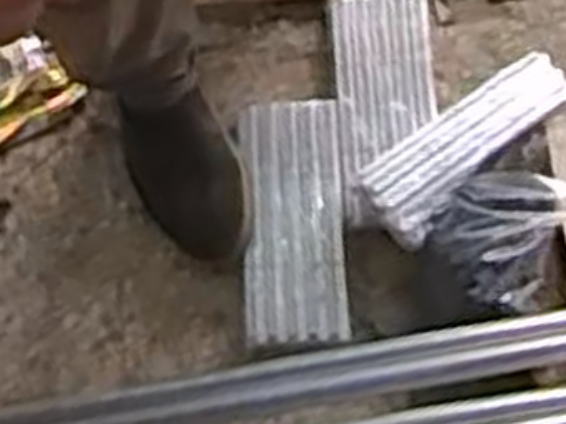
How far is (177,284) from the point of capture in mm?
1203

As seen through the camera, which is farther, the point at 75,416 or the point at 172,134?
the point at 172,134

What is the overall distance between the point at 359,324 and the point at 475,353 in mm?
305

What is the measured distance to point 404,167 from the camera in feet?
3.820

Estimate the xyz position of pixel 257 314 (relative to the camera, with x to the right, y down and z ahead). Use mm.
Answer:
(-22, 92, 1164)

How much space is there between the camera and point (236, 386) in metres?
0.875

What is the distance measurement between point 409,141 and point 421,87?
62mm

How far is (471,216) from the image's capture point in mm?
1137

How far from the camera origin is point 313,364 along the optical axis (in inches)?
34.90

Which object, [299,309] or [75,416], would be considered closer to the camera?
[75,416]

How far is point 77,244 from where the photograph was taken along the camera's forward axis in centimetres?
121.7

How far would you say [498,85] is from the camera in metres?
1.191

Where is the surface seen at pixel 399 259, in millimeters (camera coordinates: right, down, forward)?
(109, 45, 1208)

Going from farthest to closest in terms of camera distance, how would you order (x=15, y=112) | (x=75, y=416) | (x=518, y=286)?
(x=15, y=112) → (x=518, y=286) → (x=75, y=416)

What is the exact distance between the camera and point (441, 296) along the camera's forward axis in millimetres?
1203

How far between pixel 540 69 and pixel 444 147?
12.4 cm

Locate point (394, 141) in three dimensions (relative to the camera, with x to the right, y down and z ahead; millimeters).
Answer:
(103, -65, 1188)

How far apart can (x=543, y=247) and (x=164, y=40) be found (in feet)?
1.244

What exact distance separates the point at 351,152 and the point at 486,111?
12.9cm

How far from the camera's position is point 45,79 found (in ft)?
4.095

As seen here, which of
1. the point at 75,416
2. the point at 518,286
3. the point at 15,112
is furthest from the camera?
the point at 15,112

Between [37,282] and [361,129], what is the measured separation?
334mm

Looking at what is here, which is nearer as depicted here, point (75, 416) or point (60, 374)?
point (75, 416)
